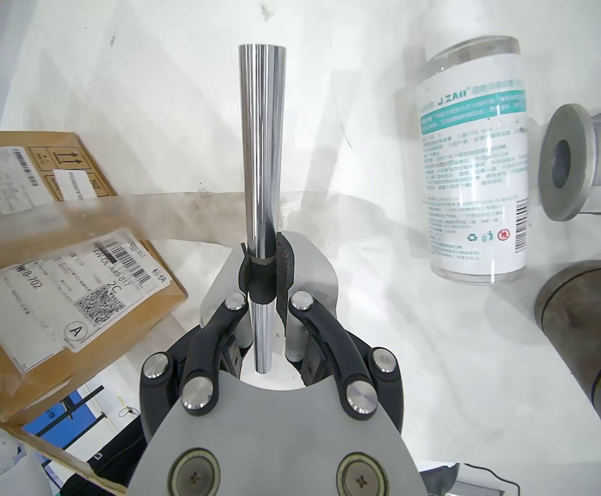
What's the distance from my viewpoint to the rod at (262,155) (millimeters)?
86 mm.
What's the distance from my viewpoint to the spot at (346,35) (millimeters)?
119 mm.
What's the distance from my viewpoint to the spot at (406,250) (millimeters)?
140 mm.
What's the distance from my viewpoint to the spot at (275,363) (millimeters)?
225 mm.
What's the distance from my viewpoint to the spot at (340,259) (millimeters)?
161 mm.
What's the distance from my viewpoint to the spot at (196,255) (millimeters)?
224 mm.
